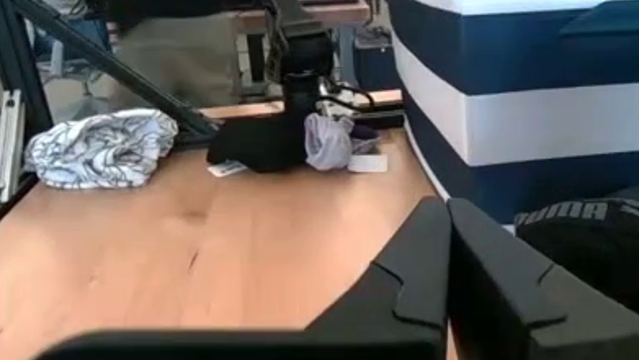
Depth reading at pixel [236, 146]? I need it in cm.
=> 72
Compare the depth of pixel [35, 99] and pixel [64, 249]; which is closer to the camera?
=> pixel [64, 249]
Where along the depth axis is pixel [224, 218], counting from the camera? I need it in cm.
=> 60
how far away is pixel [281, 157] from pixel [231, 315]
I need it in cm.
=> 28
